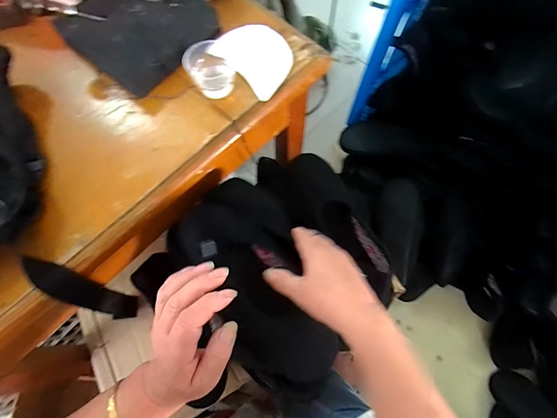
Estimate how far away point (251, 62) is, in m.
0.387
